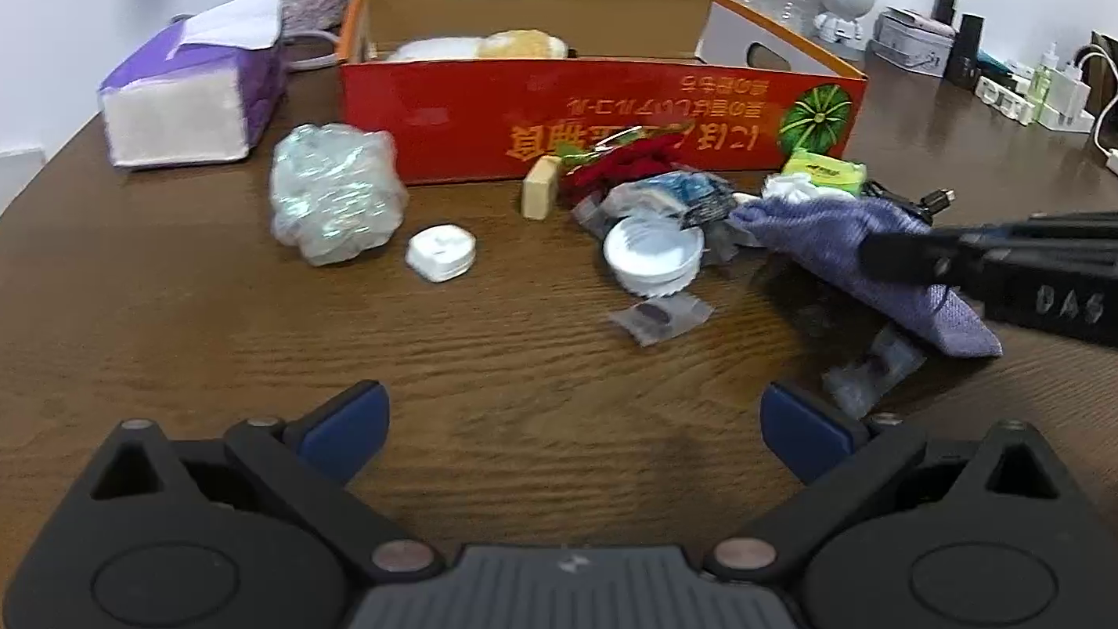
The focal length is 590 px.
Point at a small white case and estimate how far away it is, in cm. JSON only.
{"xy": [441, 252], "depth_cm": 24.8}
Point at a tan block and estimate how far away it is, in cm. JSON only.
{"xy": [541, 187], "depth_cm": 28.3}
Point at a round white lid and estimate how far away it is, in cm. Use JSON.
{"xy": [652, 254], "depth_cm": 24.6}
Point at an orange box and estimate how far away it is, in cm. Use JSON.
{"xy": [604, 115], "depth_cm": 31.1}
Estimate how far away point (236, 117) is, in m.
0.29
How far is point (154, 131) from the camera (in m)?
0.28
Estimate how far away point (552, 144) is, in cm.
31.4
